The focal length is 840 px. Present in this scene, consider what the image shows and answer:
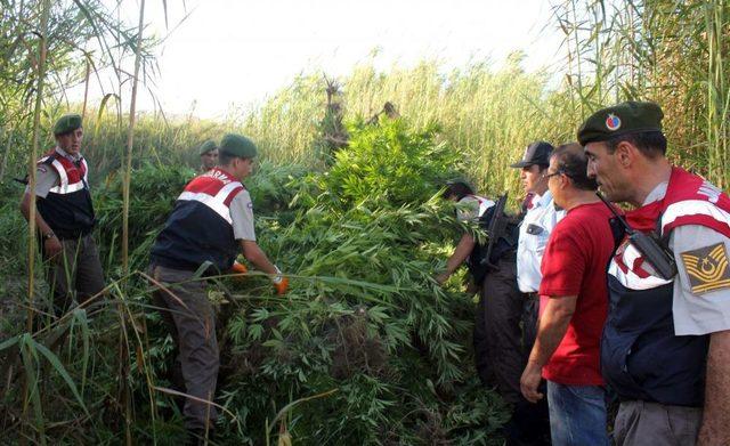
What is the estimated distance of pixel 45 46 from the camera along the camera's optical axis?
2703mm

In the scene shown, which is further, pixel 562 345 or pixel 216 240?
pixel 216 240

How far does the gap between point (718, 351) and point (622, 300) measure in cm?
40

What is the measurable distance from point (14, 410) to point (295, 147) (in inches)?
283

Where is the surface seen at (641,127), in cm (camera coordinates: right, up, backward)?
(97, 33, -292)

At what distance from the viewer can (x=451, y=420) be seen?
5.04m

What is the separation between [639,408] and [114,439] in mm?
1974

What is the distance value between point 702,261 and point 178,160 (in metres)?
7.76

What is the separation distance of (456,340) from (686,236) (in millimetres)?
3229

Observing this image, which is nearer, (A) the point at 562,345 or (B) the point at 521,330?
(A) the point at 562,345

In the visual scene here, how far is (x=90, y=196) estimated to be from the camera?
684 centimetres

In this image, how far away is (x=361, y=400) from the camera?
15.6 feet

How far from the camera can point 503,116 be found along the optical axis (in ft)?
27.8

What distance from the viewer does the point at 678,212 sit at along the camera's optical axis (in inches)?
103

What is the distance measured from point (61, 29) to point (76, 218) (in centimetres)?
317

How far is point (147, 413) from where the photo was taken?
15.6ft

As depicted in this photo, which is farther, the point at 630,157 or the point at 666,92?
the point at 666,92

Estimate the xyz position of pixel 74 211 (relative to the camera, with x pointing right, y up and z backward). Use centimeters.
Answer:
(-225, 9, -648)

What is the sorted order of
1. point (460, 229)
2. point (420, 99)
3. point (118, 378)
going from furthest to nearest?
point (420, 99) → point (460, 229) → point (118, 378)

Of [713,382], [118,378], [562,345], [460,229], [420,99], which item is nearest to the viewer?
[713,382]

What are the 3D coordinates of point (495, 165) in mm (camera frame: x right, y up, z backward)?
(1242, 542, -7969)

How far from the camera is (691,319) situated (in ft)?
8.43

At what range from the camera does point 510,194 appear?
7.54 metres
